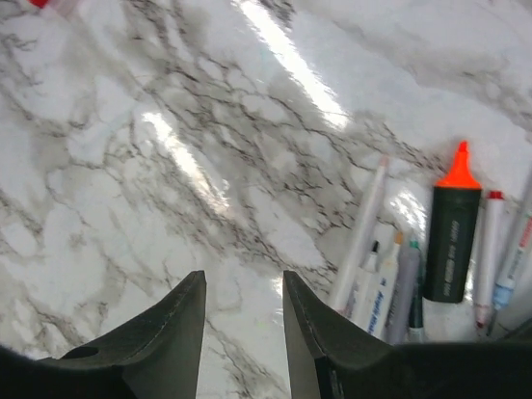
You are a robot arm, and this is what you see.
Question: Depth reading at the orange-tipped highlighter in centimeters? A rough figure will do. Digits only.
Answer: 22

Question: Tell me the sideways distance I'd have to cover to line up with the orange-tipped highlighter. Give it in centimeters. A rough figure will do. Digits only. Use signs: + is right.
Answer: +12

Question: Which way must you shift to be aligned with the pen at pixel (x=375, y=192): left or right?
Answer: right

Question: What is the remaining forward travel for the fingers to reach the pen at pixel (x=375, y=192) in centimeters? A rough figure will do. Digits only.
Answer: 9

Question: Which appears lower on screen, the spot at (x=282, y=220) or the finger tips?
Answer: the finger tips

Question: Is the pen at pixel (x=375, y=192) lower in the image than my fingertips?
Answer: no

